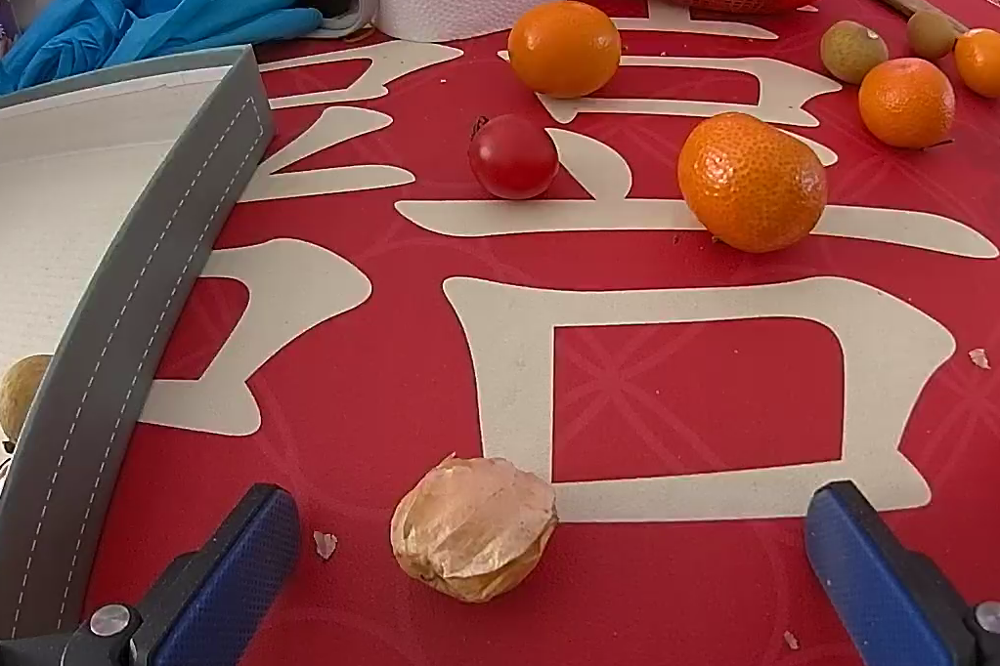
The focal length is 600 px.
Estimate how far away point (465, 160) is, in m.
0.175
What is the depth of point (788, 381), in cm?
13.0
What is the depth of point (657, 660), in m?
0.096
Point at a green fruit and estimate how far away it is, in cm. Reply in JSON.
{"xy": [849, 47], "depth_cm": 19.2}
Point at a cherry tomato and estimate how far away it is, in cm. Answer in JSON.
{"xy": [513, 157], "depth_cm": 15.1}
